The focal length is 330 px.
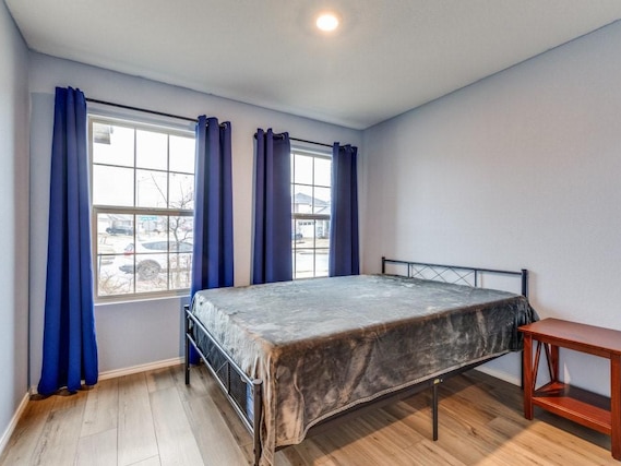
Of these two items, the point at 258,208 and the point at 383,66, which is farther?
the point at 258,208

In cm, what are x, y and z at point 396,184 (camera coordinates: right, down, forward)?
(100, -56, 373)

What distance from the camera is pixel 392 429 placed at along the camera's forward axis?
201 cm

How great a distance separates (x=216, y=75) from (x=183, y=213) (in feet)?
4.10

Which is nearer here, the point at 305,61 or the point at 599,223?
the point at 599,223

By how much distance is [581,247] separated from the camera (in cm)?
218

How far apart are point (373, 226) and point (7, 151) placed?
333cm

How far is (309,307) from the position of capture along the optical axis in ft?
7.26

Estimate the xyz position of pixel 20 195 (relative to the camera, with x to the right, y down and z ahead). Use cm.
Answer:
(-198, -25, 232)

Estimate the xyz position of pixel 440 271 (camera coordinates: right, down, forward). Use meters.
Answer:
(1.31, 0.38, 3.23)

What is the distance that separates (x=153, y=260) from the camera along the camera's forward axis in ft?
9.83

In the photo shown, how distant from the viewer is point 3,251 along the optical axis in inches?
79.6

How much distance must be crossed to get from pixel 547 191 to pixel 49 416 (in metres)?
3.80

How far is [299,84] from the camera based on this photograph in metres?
2.96

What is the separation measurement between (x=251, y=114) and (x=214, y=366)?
2445mm

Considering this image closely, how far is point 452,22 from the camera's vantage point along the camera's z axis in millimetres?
2030

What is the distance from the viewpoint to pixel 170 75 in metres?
2.83

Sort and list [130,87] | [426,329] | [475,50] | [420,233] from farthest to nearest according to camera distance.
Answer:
[420,233] > [130,87] > [475,50] > [426,329]

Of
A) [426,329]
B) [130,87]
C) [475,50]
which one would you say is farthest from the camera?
[130,87]

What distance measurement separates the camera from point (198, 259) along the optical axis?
116 inches

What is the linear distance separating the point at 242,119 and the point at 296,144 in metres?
0.66

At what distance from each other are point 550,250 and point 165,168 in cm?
328

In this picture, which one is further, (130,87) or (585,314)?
(130,87)
